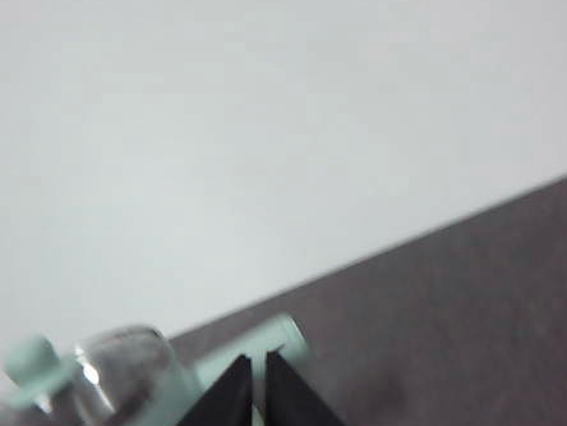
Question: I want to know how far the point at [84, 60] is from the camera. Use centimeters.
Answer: ~73.4 centimeters

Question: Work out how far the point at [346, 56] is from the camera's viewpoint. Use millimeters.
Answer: ~712 millimeters

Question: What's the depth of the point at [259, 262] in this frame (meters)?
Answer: ~0.787 meters

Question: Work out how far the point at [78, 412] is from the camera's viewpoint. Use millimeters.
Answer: ~356 millimeters

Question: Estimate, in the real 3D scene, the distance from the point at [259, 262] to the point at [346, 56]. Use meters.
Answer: ~0.289 meters

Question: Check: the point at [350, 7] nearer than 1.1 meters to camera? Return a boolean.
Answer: true

